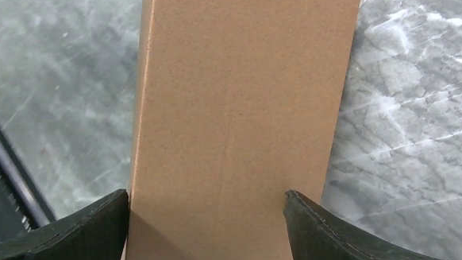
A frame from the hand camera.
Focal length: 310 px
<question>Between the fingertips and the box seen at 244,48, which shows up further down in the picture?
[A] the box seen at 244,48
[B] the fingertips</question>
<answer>[B]</answer>
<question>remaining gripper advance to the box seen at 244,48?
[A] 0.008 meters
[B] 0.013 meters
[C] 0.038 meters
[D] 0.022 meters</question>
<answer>[C]</answer>
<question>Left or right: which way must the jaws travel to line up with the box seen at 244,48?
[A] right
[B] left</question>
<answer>[A]</answer>
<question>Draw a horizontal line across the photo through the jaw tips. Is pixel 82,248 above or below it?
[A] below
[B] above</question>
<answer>[A]</answer>
